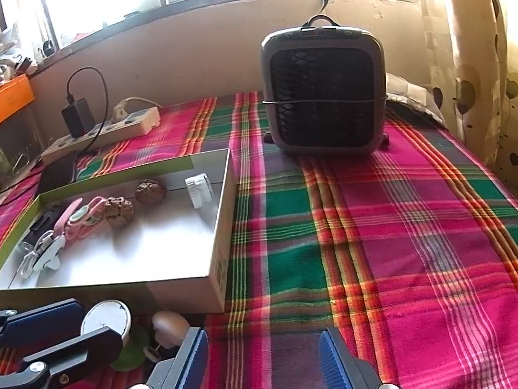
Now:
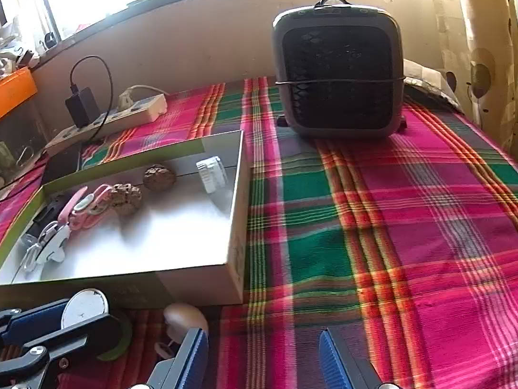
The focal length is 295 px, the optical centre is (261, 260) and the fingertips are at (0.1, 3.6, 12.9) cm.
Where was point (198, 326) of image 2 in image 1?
[191, 329]
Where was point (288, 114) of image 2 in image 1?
[273, 132]
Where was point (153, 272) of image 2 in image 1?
[143, 282]
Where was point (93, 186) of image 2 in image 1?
[88, 197]
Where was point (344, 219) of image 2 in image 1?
[321, 234]
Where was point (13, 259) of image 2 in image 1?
[10, 266]
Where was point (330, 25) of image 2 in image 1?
[316, 47]
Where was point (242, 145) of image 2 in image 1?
[228, 162]
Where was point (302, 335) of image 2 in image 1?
[278, 342]
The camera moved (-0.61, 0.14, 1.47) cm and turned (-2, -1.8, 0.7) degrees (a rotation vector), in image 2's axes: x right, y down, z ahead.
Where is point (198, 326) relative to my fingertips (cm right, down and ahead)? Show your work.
Same point in image 1: (191, 329)
Lens distortion: small
With the camera's turn undone = (191, 329) rotated by (2, 1.8, -0.7) degrees = (202, 319)
Parallax in y = 319 − 326 = -7 px, too small to triangulate
Depth ≈ 13.9 cm
Right of the camera ≈ -3.1 cm
Down from the camera ≈ 3.2 cm
From the fingertips = (right, down, depth) − fingertips = (-3.1, 3.2, 13.9) − (0.1, 3.6, 12.9) = (-3.2, -0.4, 1.0) cm
Between the fingers? maybe
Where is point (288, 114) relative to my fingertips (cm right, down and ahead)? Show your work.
Same point in image 1: (273, 132)
Lens distortion: too large to triangulate
Depth ≈ 25.7 cm
Right of the camera ≈ 2.6 cm
Down from the camera ≈ -14.0 cm
From the fingertips = (right, down, depth) − fingertips = (2.6, -14.0, 25.7) − (0.1, 3.6, 12.9) = (2.5, -17.6, 12.8) cm
Between the fingers? no
